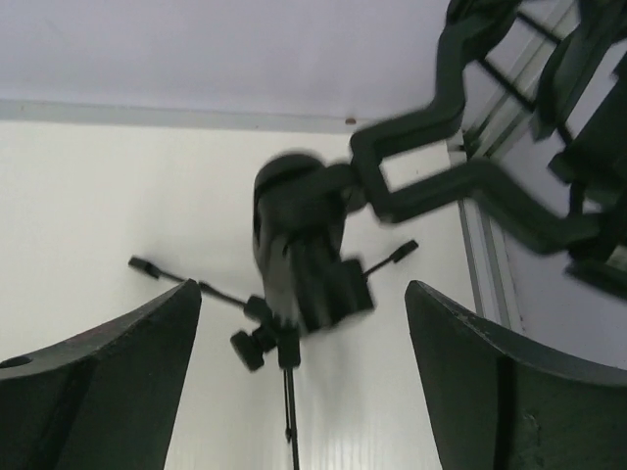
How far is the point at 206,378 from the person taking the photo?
0.775 feet

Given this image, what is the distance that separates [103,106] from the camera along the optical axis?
320 mm

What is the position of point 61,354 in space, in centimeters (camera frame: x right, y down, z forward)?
(-5.1, 2.3, 7.6)

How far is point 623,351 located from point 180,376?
0.221 metres

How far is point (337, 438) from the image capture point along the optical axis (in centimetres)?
23.0

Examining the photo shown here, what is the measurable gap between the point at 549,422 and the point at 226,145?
0.283 meters

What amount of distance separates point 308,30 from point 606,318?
0.839 ft

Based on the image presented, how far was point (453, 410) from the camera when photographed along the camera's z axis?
0.104 m

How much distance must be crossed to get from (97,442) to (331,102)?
0.300m

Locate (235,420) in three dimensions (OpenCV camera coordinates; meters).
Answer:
(-0.047, 0.109, 0.228)

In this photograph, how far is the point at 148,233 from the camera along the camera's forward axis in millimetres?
269

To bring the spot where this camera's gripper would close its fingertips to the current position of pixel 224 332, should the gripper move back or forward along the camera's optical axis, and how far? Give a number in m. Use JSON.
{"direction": "forward", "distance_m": 0.099}

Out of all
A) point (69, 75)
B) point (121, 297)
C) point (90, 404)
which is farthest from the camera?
point (69, 75)

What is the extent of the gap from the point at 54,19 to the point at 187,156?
4.73 inches

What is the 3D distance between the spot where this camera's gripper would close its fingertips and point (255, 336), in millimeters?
54

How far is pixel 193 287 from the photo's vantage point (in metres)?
0.139

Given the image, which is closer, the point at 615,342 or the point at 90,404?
the point at 90,404

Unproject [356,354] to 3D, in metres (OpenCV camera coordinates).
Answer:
(0.028, 0.076, 0.250)

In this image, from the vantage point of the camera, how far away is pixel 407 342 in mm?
255

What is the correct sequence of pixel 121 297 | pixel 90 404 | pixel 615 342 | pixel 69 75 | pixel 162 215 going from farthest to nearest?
pixel 69 75
pixel 162 215
pixel 121 297
pixel 615 342
pixel 90 404

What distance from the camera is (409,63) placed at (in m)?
0.288

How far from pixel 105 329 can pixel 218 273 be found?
0.169 m

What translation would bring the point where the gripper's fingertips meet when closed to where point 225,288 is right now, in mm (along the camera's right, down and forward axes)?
(-55, 14, 110)

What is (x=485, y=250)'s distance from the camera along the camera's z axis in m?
0.288

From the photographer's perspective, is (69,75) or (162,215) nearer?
(162,215)

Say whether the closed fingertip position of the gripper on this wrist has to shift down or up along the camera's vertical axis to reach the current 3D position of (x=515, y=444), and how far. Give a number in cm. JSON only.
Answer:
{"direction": "down", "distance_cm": 2.0}
